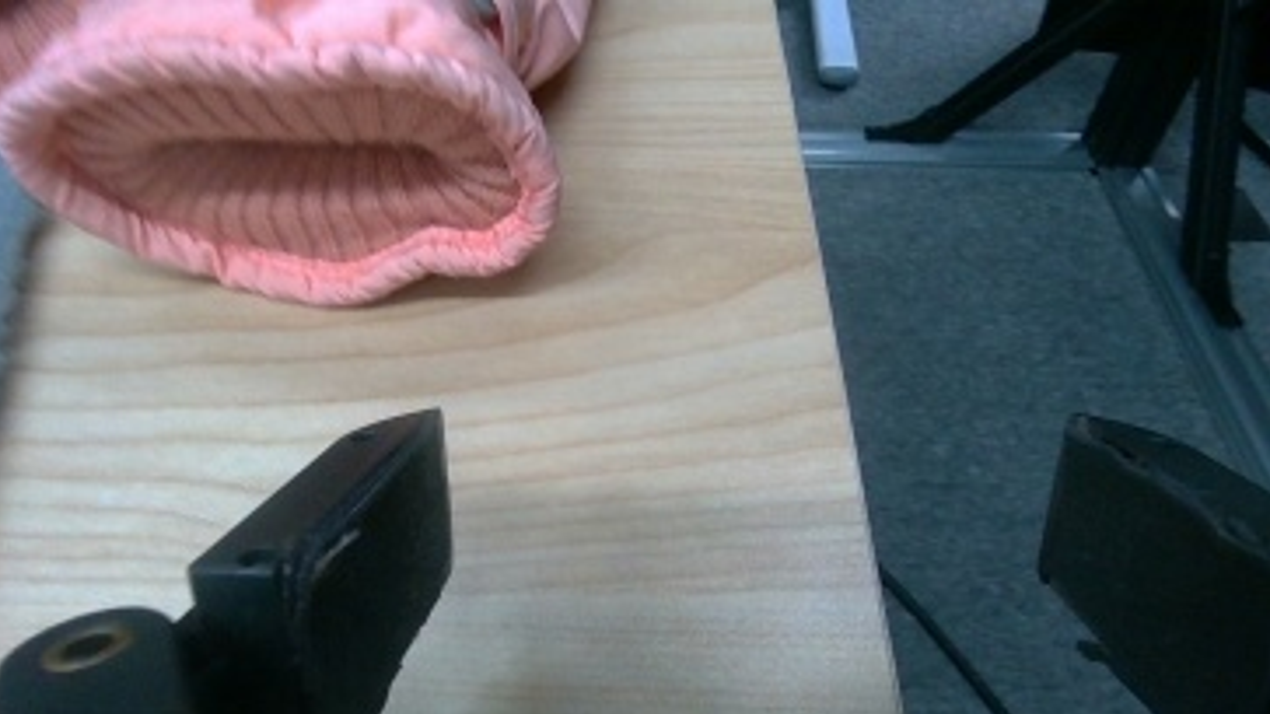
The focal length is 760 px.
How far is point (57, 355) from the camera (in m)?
0.15
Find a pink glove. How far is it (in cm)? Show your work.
Location: (285, 180)
Edges: (1, 152), (551, 152)
Apparent span = 551 − 1 = 550 px
True span ≈ 9.5 cm
Distance = focal length × true span ÷ apparent span = 760 × 9.5 ÷ 550 = 13.1 cm
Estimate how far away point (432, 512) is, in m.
0.09
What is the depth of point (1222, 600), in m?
0.07
